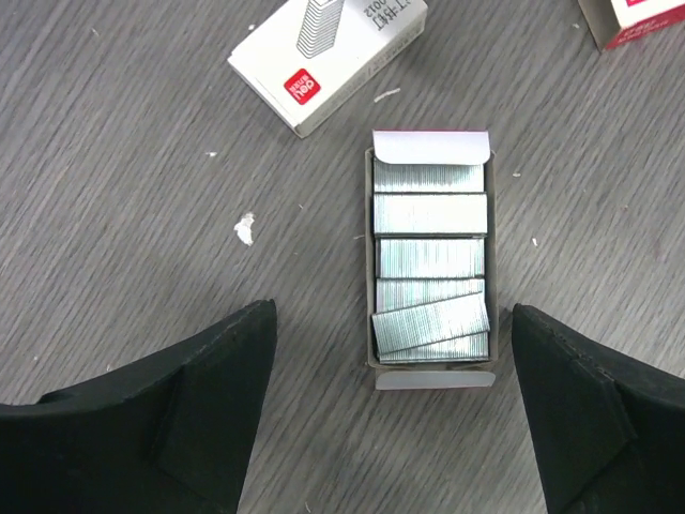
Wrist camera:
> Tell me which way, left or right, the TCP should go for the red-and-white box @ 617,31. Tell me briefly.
Right.
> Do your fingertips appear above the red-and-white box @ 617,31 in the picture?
No.
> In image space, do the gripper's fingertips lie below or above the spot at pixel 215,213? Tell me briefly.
In the 2D image, the gripper's fingertips are below the spot at pixel 215,213.
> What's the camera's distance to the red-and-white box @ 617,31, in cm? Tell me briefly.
Somewhere near 15 cm.
